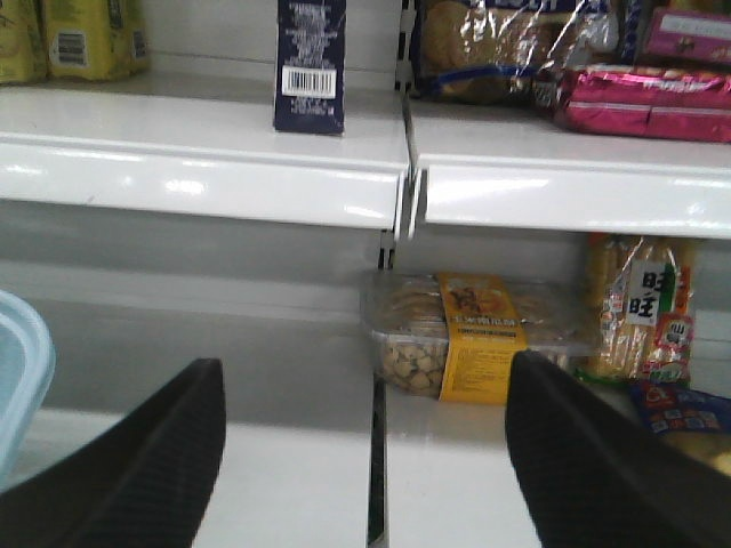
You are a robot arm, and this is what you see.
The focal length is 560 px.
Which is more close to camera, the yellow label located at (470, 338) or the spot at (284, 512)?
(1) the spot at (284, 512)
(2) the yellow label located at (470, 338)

(1)

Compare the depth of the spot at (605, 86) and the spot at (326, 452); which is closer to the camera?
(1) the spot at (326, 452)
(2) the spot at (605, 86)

(2)

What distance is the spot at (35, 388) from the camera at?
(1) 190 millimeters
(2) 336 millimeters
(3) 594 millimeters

(2)

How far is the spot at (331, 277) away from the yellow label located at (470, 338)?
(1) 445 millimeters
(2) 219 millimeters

(2)

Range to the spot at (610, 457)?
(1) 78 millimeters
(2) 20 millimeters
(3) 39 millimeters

(1)

